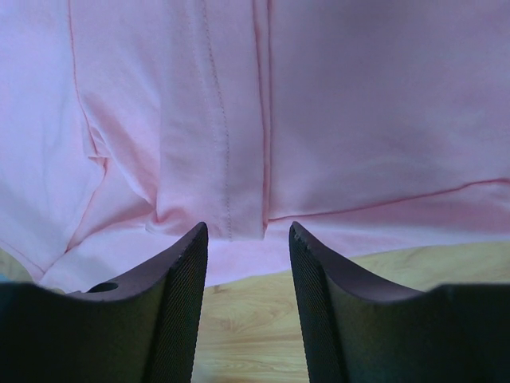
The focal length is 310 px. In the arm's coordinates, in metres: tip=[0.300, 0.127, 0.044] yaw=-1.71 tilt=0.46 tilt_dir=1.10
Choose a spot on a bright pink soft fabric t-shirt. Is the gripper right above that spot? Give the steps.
Bright pink soft fabric t-shirt: at (349, 119)
Where the gripper would land: (263, 209)
Offset right in the image ≈ 0.031 m
Offset up in the image ≈ 0.053 m
Image right, in the arm's axes = (cos(yaw), sin(yaw)) = (cos(-1.71), sin(-1.71)) = (-0.139, -0.990)
Image up, in the arm's axes = (-sin(yaw), cos(yaw)) = (0.990, -0.139)
Move = offset right × image right + offset up × image up = 0.031 × (-0.139, -0.990) + 0.053 × (0.990, -0.139) = (0.048, -0.038) m
Target = tip + move = (0.300, 0.127) + (0.048, -0.038) = (0.348, 0.089) m
Distance to move = √(0.048² + (-0.038)²) = 0.061 m
Lined up (within 0.02 m)? 0.061 ≥ 0.02, so no
